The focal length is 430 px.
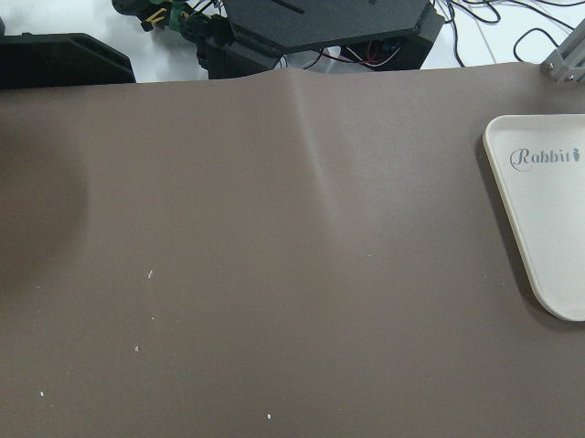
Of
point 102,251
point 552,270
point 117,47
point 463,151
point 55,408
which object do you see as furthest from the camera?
point 117,47

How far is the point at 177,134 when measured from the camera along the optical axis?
0.410 m

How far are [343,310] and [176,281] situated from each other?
0.465ft

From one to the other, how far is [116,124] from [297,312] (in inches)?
9.70

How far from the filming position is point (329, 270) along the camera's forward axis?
1.228 ft

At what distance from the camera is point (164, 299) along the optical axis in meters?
0.346

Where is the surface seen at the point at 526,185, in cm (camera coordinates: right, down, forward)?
(23.9, -3.7, 43.6)

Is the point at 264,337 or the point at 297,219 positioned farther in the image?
the point at 297,219

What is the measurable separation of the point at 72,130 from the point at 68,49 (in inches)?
2.86

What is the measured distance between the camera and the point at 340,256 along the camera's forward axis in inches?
15.00

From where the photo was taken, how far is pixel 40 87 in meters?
0.422

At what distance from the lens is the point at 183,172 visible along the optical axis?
39.5 cm

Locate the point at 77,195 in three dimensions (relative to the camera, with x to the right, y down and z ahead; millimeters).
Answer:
(-189, -23, 372)

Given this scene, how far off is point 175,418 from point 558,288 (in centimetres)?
35.2

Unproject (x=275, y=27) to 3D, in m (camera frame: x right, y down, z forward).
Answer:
(-0.018, -0.207, 0.453)

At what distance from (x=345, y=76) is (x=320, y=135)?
86 millimetres

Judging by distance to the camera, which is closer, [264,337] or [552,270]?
[264,337]

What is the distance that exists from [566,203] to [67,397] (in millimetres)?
484

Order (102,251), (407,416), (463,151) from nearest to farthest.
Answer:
1. (407,416)
2. (102,251)
3. (463,151)

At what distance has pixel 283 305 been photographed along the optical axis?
35.7 centimetres

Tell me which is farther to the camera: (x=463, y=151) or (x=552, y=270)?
(x=463, y=151)

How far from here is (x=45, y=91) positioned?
0.411 m

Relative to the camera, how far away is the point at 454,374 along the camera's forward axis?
0.352 meters
